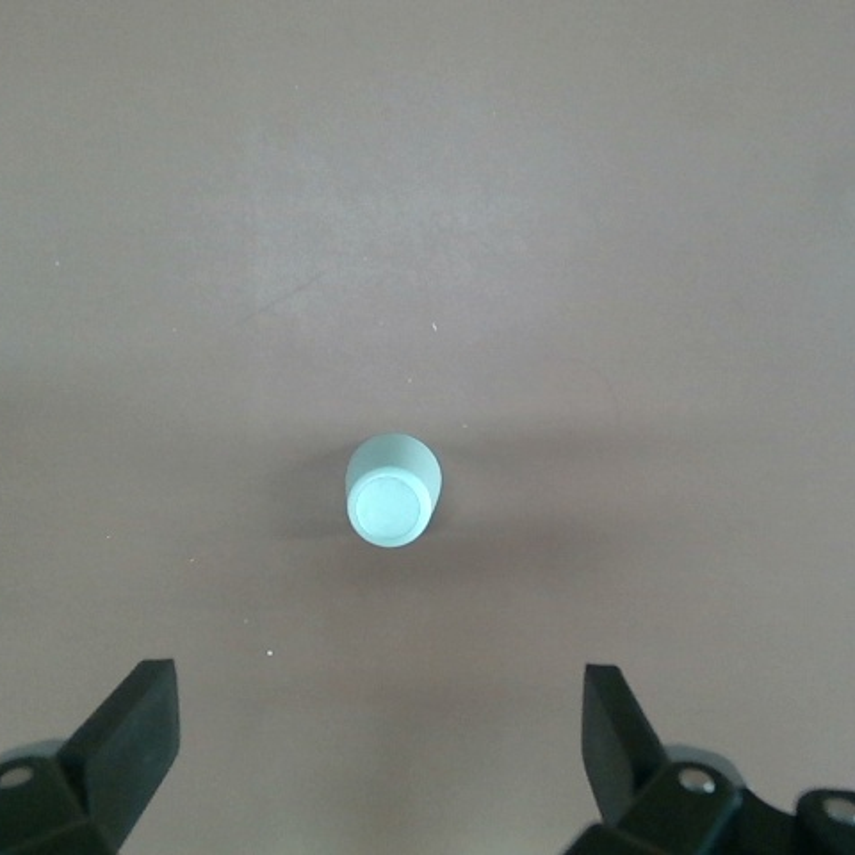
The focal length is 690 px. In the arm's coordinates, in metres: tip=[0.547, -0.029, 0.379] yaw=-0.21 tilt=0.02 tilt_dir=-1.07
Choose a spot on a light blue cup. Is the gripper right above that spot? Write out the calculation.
Light blue cup: at (396, 471)
Where the gripper would land: (409, 453)
Offset right in the image ≈ -0.008 m
Offset up in the image ≈ -0.006 m
Image right, in the arm's axes = (cos(yaw), sin(yaw)) = (cos(-0.21), sin(-0.21)) = (0.978, -0.208)
Image up, in the arm's axes = (-sin(yaw), cos(yaw)) = (0.208, 0.978)
Move = offset right · image right + offset up · image up = -0.008 · (0.978, -0.208) + (-0.006) · (0.208, 0.978) = (-0.009, -0.004) m
Target = tip + move = (0.547, -0.029) + (-0.009, -0.004) = (0.538, -0.033) m
Distance to move = √((-0.009)² + (-0.004)²) = 0.010 m
Lined up (within 0.02 m)? 0.010 < 0.02, so yes
